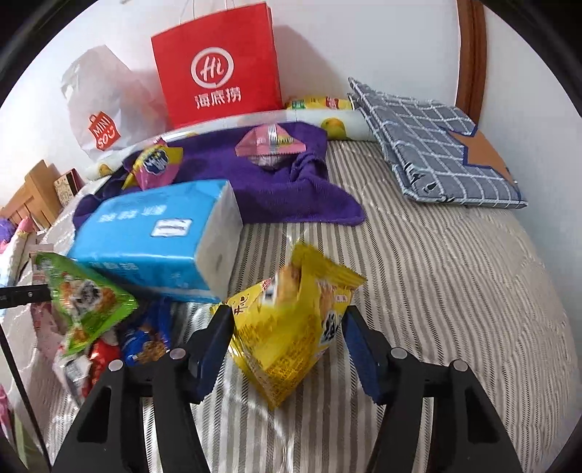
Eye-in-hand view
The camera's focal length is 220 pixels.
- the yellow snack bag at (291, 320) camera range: 0.097 meters
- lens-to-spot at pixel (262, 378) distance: 0.100 meters
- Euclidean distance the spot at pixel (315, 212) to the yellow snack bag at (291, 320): 0.128 meters
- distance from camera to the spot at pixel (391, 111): 0.273 meters
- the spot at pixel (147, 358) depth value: 0.114 meters
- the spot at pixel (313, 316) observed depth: 0.097 meters
